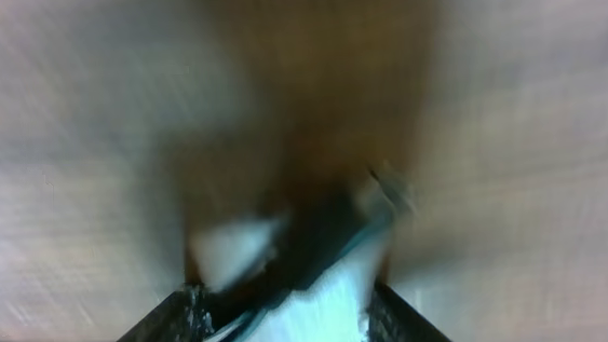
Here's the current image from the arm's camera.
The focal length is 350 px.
Tell me if the spot at (359, 268) is nearer to the camera than 200 mm.
Yep.
The spot at (604, 249): how much farther than the spot at (345, 8)?
27 mm.
Is the spot at (407, 288) further back in the scene than the spot at (467, 22)?
Yep.
which of the spot at (16, 63) and the spot at (515, 237) does the camera see from farther away
The spot at (515, 237).
Not the pixel distance, the real one: how far is the spot at (515, 237) from the spot at (16, 63)?
116 mm.
What distance is there between the spot at (407, 288) and the spot at (604, 249)?
49 mm.
